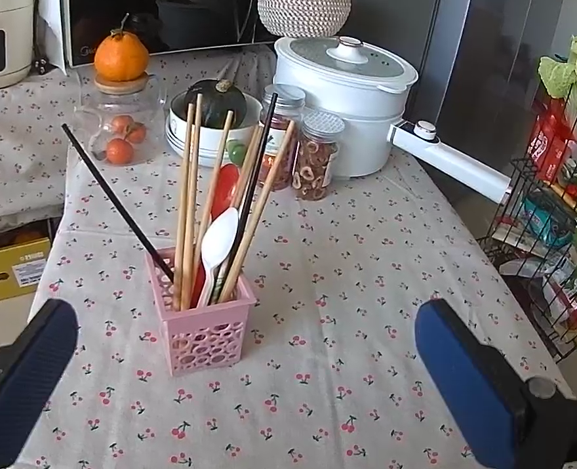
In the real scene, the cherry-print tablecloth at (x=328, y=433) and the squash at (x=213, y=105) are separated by 46.6cm, point to point.
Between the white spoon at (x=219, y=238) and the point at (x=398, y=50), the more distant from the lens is the point at (x=398, y=50).
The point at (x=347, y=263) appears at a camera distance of 51.0cm.
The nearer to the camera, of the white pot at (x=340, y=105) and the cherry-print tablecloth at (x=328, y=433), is the cherry-print tablecloth.
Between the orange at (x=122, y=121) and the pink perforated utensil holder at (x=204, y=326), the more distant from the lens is the orange.
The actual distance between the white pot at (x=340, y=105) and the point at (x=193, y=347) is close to 38.1cm.
